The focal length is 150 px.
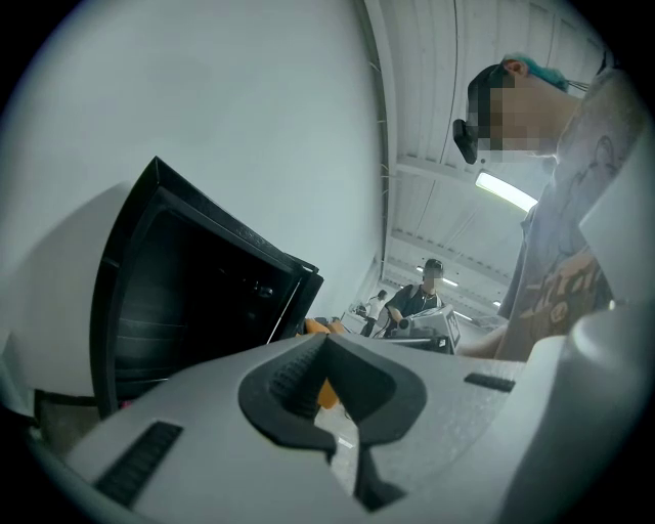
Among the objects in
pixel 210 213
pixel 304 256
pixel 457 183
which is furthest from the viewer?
pixel 457 183

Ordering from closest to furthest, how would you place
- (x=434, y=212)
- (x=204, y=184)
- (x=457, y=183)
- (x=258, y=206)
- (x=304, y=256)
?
(x=204, y=184) → (x=258, y=206) → (x=304, y=256) → (x=457, y=183) → (x=434, y=212)

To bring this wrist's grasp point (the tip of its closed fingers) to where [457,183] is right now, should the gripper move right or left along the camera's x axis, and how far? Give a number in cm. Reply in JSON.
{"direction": "right", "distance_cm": 143.5}

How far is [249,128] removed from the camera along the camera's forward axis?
41.3 cm

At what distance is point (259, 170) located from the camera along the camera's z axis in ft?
1.758

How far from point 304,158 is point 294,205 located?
25.2cm

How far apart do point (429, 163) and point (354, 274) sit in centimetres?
188.8

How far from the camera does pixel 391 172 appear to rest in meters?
1.702

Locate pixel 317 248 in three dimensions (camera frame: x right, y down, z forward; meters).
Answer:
(-0.070, -0.096, 1.185)

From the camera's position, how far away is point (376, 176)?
1.689 metres

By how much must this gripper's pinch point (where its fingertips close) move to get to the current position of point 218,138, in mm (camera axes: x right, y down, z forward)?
(-349, -439, 241)

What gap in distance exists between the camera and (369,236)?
95.97 inches

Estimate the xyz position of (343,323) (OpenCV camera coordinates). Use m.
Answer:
(0.324, 1.250, 2.902)

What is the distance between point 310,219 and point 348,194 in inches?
20.76

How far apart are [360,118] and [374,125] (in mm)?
334

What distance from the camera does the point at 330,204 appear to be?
1.091 metres

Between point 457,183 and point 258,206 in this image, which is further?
point 457,183

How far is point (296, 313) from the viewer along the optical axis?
37.2 centimetres

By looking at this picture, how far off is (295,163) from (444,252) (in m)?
3.315

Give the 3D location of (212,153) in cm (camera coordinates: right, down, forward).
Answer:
(-35.9, -33.8, 35.9)

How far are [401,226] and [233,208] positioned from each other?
3.115 meters

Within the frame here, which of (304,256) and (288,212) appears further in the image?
(304,256)

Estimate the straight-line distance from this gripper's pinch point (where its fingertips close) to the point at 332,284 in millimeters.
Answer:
1673

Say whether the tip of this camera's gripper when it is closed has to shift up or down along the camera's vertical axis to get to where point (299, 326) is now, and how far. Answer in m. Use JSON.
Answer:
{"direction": "down", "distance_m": 0.120}

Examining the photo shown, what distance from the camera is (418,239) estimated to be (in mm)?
2978

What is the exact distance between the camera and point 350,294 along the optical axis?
282.2 cm

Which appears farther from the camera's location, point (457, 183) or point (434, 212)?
point (434, 212)
